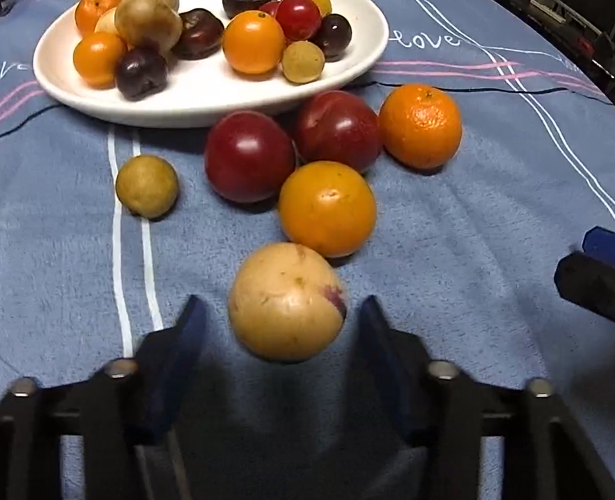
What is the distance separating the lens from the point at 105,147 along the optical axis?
148mm

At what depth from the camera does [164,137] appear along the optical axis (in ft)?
0.522

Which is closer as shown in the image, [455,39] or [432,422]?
[432,422]

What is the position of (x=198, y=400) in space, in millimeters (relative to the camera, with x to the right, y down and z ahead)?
(-37, 53, 110)

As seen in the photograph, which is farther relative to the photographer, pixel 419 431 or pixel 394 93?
pixel 394 93

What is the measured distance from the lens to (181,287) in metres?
0.129

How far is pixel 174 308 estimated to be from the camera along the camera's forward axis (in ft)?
0.406

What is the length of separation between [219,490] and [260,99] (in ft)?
0.505

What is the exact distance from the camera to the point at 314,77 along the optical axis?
184 mm

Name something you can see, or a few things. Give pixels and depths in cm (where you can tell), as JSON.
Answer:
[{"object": "pale yellow fruit", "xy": [287, 301], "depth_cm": 10.4}, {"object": "white oval plate", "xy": [202, 103]}, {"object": "small tan fruit", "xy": [147, 185], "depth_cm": 12.8}, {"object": "mandarin", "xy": [421, 126], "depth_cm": 15.4}]

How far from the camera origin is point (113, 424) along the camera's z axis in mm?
56

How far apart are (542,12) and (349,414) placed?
1.258 meters

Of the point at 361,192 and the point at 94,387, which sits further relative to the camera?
the point at 361,192

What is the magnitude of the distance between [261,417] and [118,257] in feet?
0.279

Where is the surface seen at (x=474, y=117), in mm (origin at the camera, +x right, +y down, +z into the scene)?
(117, -87, 207)

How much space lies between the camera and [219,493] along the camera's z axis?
9.4 cm

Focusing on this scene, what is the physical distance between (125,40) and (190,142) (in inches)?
3.28

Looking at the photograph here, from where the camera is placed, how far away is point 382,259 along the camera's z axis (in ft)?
0.481
